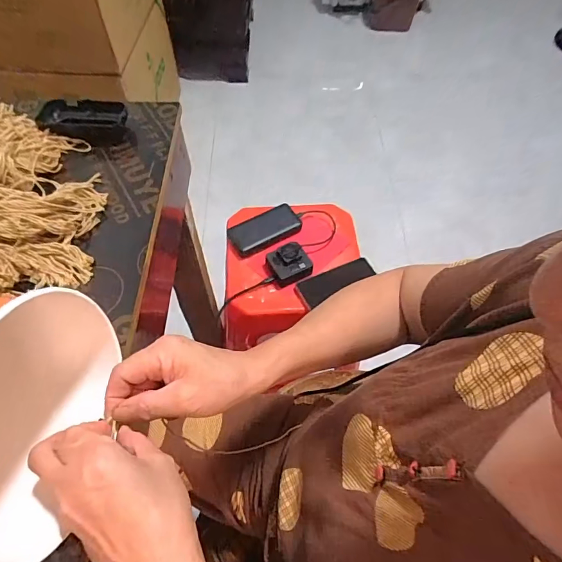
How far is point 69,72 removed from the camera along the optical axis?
3.893 feet

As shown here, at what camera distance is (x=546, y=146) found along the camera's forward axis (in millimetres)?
1765

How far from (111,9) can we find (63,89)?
287 millimetres

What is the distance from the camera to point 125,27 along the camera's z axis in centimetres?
133.7

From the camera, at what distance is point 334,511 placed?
299 mm

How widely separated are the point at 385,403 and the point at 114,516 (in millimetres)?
204

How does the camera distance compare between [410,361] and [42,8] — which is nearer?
[410,361]

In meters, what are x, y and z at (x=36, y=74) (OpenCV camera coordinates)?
(-0.732, -0.615, 1.175)

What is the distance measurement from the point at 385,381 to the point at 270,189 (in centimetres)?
181.3

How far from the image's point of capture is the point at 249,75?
85.51 inches

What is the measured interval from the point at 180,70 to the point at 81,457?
198.1 cm

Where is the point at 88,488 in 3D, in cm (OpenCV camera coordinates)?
(-11.3, 12.2, 22.3)

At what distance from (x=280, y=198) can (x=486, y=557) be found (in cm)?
198.8

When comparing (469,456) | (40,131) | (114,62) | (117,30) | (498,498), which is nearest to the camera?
(498,498)

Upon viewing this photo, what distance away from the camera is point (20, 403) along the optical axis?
1.044 feet

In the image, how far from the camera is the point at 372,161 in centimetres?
217.6

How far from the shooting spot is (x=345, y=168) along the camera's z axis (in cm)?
214.4

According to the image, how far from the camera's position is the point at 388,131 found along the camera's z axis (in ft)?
7.041

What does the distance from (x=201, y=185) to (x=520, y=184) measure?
4.499ft

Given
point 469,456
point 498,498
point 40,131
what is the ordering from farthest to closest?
point 40,131 → point 469,456 → point 498,498

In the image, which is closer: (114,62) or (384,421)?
(384,421)

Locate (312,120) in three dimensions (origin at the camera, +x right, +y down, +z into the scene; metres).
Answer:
(0.157, -0.807, 2.010)

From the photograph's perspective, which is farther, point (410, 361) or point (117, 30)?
point (117, 30)
